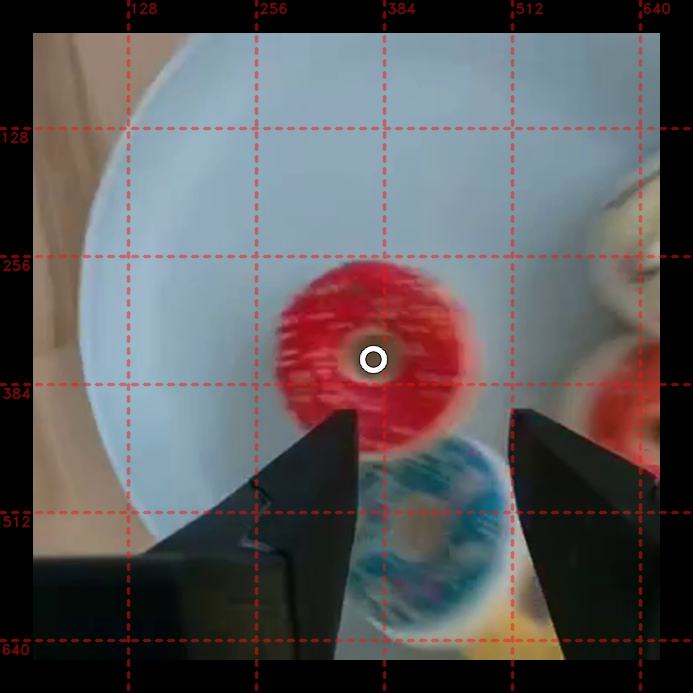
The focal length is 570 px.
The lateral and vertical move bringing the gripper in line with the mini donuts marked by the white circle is 0.6 inches to the left and 0.1 inches up.
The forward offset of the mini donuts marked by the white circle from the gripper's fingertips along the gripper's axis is 1.3 inches.
